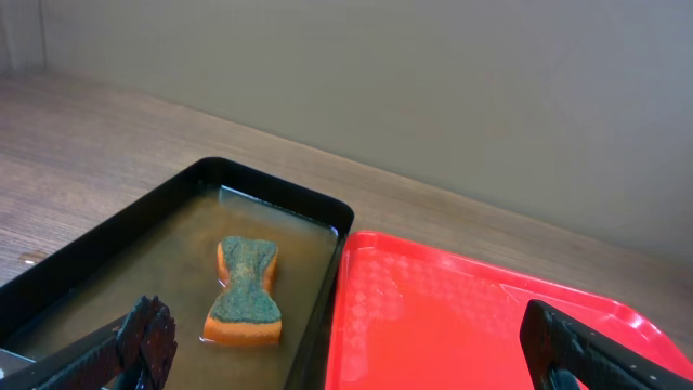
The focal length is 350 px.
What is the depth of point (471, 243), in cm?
50.2
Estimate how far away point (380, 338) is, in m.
0.308
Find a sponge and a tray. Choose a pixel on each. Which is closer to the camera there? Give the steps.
Sponge: pixel (244, 317), depth ~ 25.0 cm
Tray: pixel (145, 255), depth ~ 30.4 cm
Depths: 25.0 < 30.4
Closer to the camera: sponge
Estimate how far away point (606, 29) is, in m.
0.502
